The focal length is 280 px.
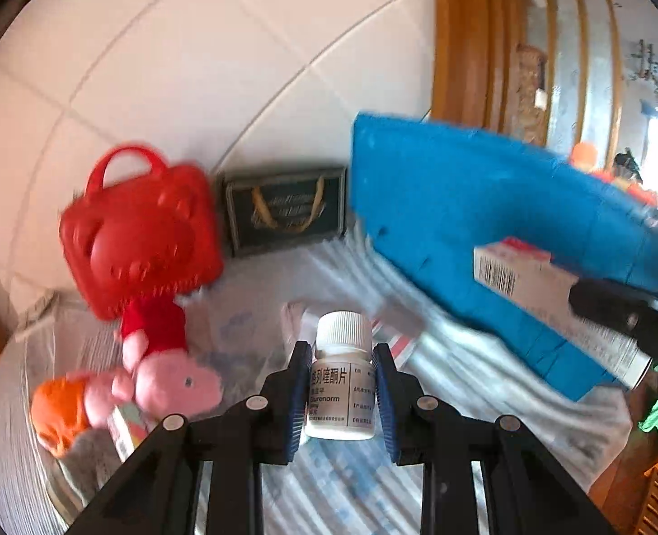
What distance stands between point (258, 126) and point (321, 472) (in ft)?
2.171

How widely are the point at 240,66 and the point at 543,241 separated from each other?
2.113 feet

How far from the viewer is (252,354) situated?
37.0 centimetres

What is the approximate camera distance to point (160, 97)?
1.387 ft

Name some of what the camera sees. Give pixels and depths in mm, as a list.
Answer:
- red bear-face case (137,241): 349 mm
- white ribbed-cap pill bottle (340,376): 95 mm
- striped cloth (340,494): 211 mm

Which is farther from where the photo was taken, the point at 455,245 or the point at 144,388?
the point at 455,245

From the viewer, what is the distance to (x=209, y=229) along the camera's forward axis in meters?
0.433

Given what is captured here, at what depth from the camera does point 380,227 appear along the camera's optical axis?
480 mm

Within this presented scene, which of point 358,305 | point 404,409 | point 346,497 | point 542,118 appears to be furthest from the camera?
point 542,118

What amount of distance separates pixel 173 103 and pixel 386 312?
23.35 inches

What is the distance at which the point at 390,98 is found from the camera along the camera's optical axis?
72.1 cm

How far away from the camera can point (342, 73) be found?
1.996 ft

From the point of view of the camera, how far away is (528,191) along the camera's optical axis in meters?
0.220

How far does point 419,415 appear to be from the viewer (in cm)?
6.8

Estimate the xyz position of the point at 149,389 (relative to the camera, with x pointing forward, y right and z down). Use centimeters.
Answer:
(23.7, -19.8, 12.9)

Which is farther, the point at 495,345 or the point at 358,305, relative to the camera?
the point at 358,305

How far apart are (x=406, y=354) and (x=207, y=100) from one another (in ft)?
2.028

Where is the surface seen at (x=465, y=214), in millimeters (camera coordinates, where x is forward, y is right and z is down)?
(304, 164, -66)
